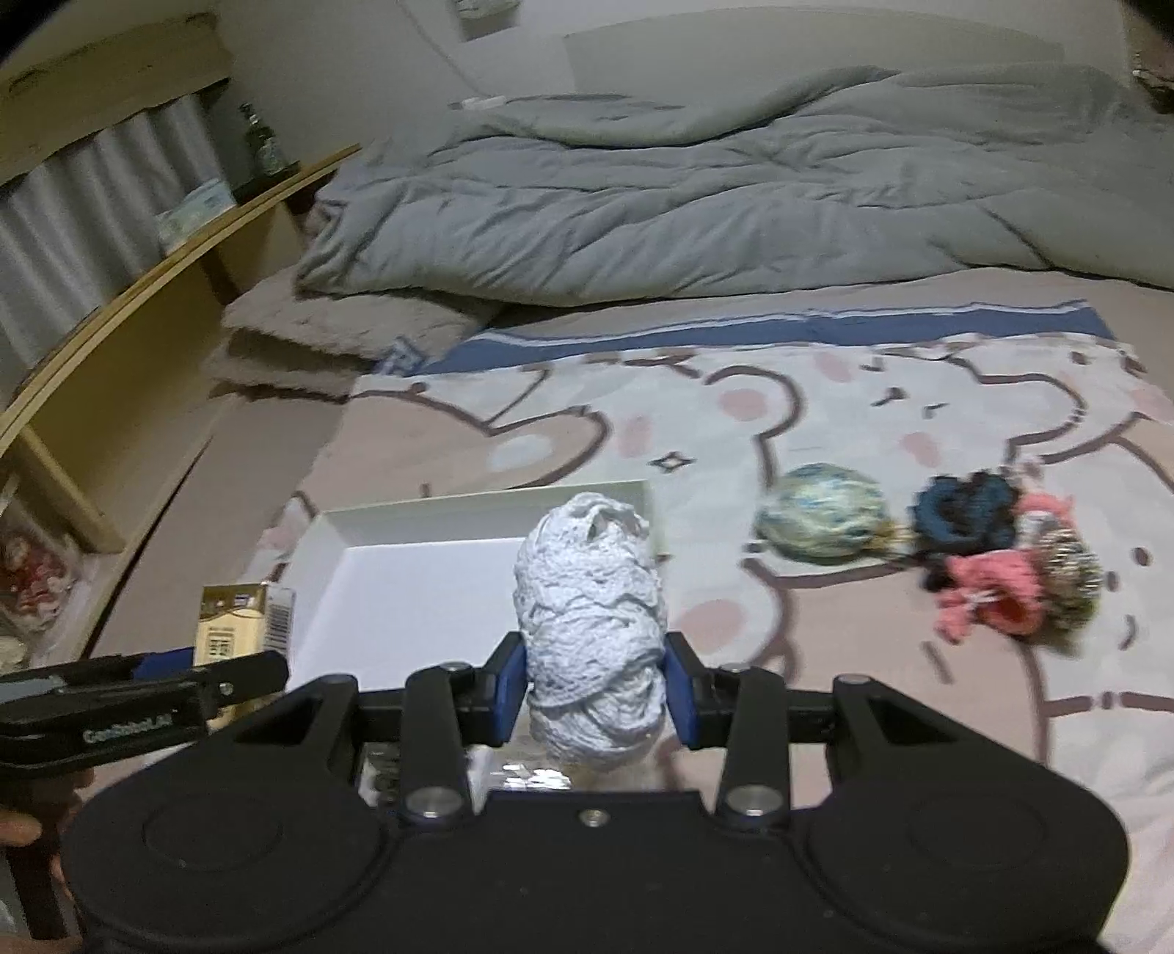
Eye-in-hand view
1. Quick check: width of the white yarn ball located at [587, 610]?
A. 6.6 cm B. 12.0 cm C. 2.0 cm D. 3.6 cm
D
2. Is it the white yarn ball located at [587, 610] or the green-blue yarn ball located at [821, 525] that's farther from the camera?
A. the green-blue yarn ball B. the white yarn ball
A
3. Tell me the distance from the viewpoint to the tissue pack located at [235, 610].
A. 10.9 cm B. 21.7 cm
B
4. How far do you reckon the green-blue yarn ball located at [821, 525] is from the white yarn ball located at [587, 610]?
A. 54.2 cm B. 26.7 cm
B
